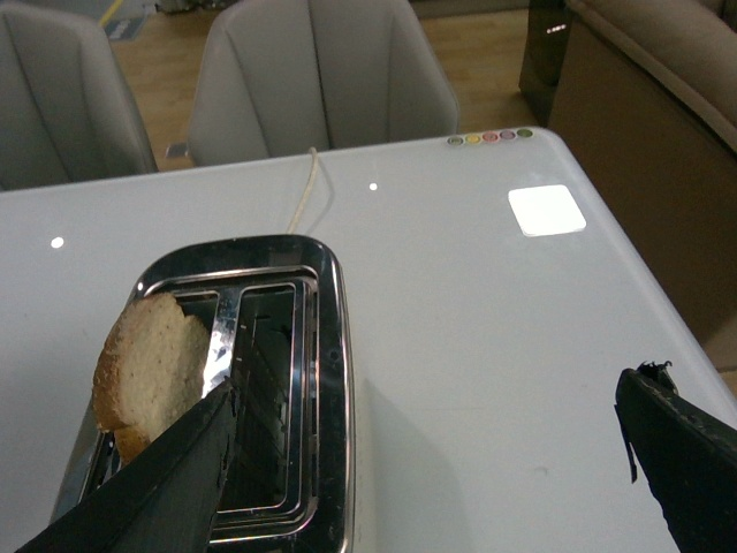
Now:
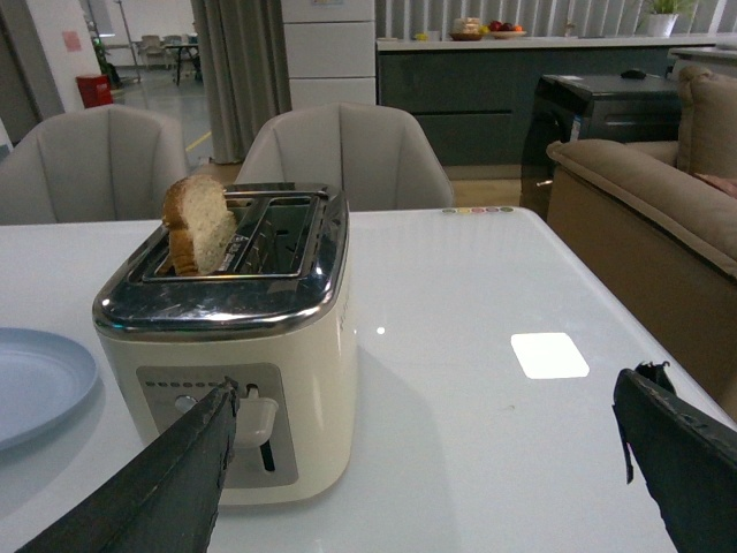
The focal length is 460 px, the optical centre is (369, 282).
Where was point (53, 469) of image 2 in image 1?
out of view
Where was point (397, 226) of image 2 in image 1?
[395, 172]
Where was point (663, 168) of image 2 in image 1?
[715, 30]
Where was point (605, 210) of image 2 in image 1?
[631, 84]
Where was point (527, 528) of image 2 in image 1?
out of view
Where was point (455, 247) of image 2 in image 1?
[466, 204]
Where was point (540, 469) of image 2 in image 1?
out of view
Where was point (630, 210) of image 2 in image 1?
[663, 88]
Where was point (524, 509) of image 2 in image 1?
out of view
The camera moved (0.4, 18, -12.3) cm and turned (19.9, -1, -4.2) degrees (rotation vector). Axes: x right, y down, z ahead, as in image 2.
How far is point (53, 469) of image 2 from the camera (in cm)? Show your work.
In image 1: out of view, so can't triangulate
Depth by eye ≈ 39.1 cm
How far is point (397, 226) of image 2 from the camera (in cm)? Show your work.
In image 1: (395, 172)
Lens distortion: small
Corrected for the turn = (395, 172) rotated by (-19.9, 1, 4.2) degrees = (405, 336)
Shift in y = 336 − 226 = 110 px
Pixels from centre = 336 − 282 = 54 px
Depth = (focal length × move down − pixels from centre × move ahead) ÷ shift = (460 × 18 − 54 × (-12.3)) ÷ 110 = (8280 − (-664.2)) ÷ 110 = 8944.2 ÷ 110 = 81.3 cm
